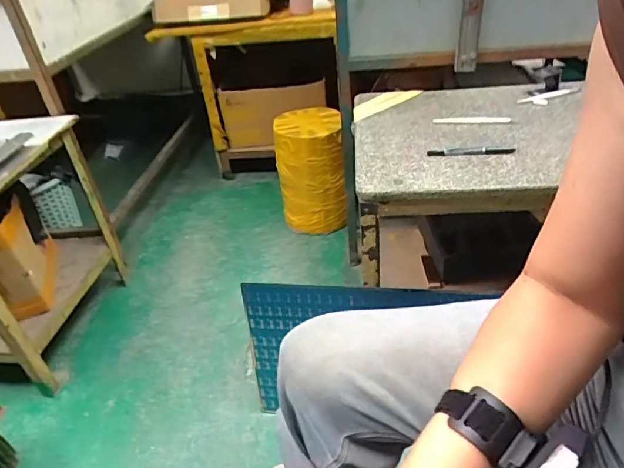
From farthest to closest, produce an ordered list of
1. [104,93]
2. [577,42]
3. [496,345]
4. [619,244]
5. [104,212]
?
[104,93], [104,212], [577,42], [496,345], [619,244]

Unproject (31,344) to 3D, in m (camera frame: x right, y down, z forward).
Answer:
(-0.598, 0.235, 0.979)

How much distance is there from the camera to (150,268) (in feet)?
4.517

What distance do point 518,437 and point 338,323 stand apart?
24.8cm

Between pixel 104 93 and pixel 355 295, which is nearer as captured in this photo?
pixel 355 295

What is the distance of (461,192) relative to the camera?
26.69 inches

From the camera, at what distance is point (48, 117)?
3.503ft

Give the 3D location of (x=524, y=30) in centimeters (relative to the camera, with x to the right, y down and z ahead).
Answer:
(43.1, -41.1, 93.0)

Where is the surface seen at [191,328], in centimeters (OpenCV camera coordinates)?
(-30.6, 23.9, 116.5)

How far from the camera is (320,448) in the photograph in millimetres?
553

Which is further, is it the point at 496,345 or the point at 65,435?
the point at 65,435

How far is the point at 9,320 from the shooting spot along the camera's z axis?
922 mm

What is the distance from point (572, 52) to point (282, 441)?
0.929m

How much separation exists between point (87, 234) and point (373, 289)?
0.920 meters

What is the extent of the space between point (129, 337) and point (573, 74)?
47.17 inches

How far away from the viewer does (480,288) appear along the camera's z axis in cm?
101.3

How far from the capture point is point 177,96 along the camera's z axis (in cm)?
222.1

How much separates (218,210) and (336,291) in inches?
36.26

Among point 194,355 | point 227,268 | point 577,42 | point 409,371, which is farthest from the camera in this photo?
point 227,268

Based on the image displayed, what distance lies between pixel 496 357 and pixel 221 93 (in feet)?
5.020

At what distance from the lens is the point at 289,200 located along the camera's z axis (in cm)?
136.0

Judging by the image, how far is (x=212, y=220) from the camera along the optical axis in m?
1.563
